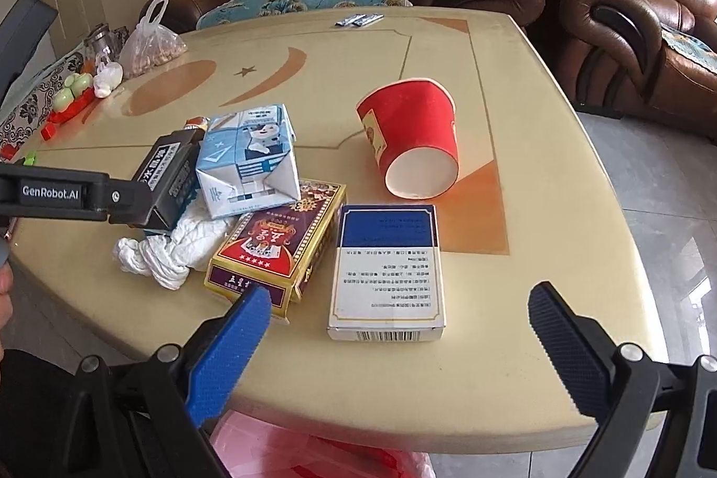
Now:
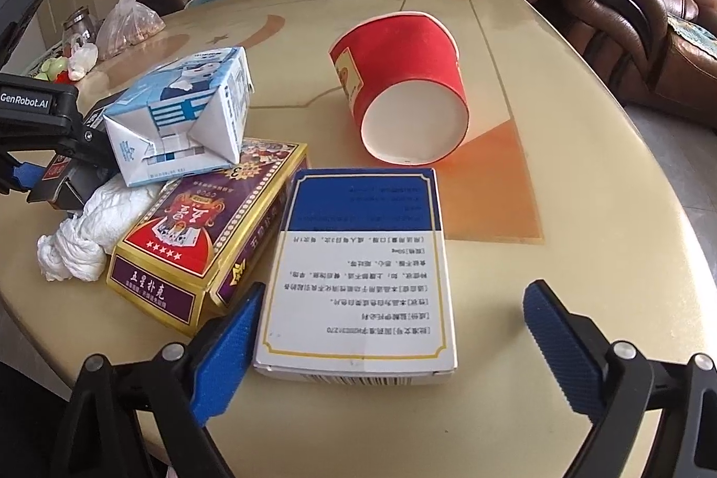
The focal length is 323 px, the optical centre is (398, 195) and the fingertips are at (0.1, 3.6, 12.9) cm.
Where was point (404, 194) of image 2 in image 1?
[414, 223]
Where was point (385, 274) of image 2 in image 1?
[404, 272]
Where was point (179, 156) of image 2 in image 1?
[256, 196]
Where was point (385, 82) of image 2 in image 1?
[402, 146]
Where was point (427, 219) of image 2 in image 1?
[429, 239]
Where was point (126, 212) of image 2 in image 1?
[209, 234]
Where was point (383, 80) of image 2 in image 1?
[401, 144]
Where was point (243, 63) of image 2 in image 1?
[288, 118]
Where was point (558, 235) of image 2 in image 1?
[521, 250]
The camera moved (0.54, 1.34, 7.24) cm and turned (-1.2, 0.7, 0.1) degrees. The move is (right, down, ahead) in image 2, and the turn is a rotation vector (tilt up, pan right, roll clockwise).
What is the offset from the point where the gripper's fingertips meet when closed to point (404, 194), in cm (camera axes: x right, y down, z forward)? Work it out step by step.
Match in image 1: (414, 223)
Lens distortion: small
Corrected for the turn = (414, 223) rotated by (1.2, -0.7, -0.1) degrees = (410, 216)
Parallax in y = 216 - 194 = 22 px
Pixels from centre = 216 - 195 = 21 px
Depth = (focal length · move down - pixels from centre · move ahead) / parallax = (323 · 1.34 - 21 · 7.24) / 22 = (432.82 - 152.04) / 22 = 280.78 / 22 = 12.8 cm
Right of the camera = (x - centre x) · depth / focal length = (404 - 398) · 12.8 / 323 = 0.2 cm
Down from the camera = (y - centre y) · depth / focal length = (194 - 195) · 12.8 / 323 = 0.0 cm
Offset = (right, down, depth) - fingertips = (0.2, 0.0, 12.8) - (0.1, 3.6, 12.9) = (0.1, -3.6, -0.1) cm
Between the fingers? no
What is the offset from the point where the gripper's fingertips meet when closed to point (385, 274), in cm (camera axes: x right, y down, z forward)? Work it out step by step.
Match in image 1: (404, 272)
Lens distortion: small
Corrected for the turn = (404, 272) rotated by (1.2, -0.7, -0.1) degrees = (400, 265)
Parallax in x = 400 - 385 = 15 px
Pixels from centre = 400 - 398 = 2 px
Depth = (focal length · move right - pixels from centre · move ahead) / parallax = (323 · 0.54 - 2 · 7.24) / 15 = (174.42 - 14.48) / 15 = 159.94 / 15 = 10.7 cm
Right of the camera = (x - centre x) · depth / focal length = (385 - 398) · 10.7 / 323 = -0.4 cm
Down from the camera = (y - centre y) · depth / focal length = (274 - 195) · 10.7 / 323 = 2.6 cm
Offset = (right, down, depth) - fingertips = (-0.4, 2.6, 10.7) - (0.1, 3.6, 12.9) = (-0.5, -1.0, -2.2) cm
Between the fingers? maybe
